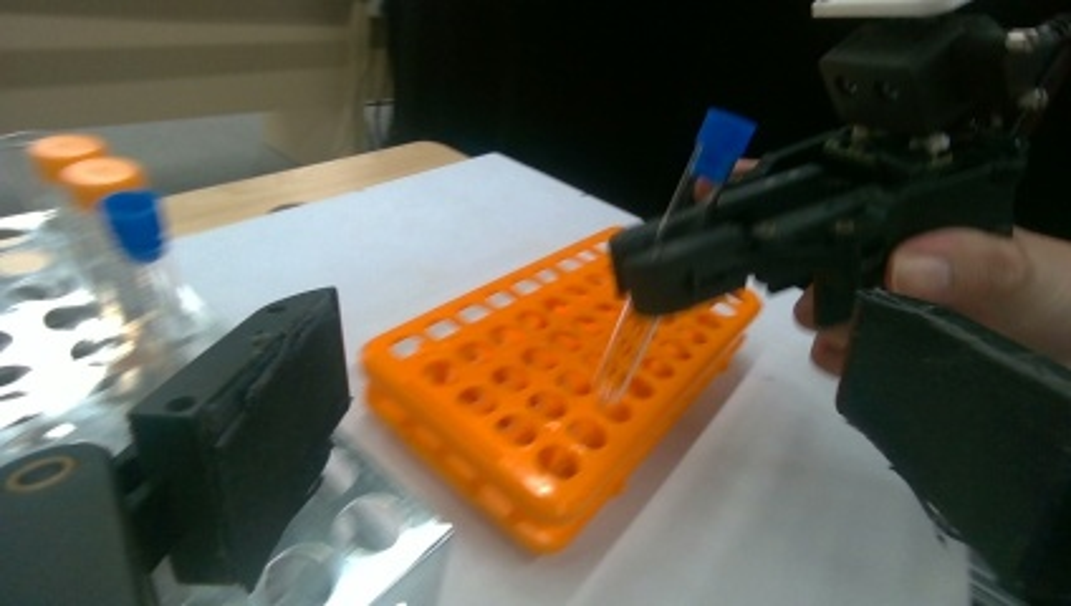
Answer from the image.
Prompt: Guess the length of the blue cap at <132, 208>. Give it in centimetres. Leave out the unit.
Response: 2.1

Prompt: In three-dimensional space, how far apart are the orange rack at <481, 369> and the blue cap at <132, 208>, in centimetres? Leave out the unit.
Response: 14.7

